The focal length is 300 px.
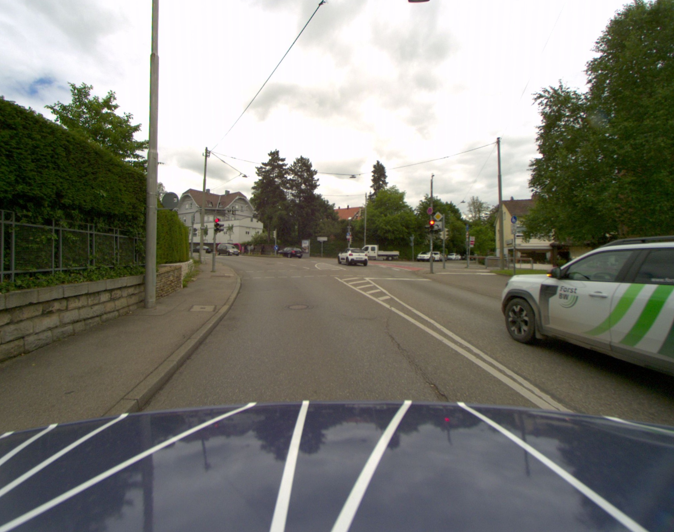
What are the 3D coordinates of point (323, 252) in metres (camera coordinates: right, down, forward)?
(-2.47, -2.10, 47.40)

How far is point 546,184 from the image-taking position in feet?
46.7

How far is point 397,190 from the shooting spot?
163ft

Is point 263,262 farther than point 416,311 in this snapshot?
Yes

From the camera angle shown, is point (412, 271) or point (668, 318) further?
point (412, 271)

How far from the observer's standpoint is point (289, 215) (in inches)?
1862

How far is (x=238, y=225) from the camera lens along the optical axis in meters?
59.5

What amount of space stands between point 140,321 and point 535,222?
15327 millimetres

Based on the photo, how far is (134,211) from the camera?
644 cm

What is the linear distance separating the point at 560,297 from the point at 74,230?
7.61m

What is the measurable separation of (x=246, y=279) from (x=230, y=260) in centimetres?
1572

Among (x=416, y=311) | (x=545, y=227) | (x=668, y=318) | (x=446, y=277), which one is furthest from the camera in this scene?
(x=446, y=277)

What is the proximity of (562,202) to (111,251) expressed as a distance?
16371 millimetres

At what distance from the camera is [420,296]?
35.1ft

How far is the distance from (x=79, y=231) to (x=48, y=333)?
74.2 inches

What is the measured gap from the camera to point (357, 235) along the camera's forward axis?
155 ft

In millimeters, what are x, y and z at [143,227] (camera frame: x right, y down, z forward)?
(-4968, -981, 7219)

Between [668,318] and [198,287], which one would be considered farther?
[198,287]

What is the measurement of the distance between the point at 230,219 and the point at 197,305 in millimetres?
68262

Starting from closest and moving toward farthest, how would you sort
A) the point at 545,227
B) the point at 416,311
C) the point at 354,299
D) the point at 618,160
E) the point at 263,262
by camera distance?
the point at 416,311
the point at 354,299
the point at 618,160
the point at 545,227
the point at 263,262

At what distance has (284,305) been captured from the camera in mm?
8823

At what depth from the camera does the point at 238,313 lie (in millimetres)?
7770

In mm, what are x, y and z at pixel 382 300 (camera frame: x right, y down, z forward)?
(1333, 1037, 9491)
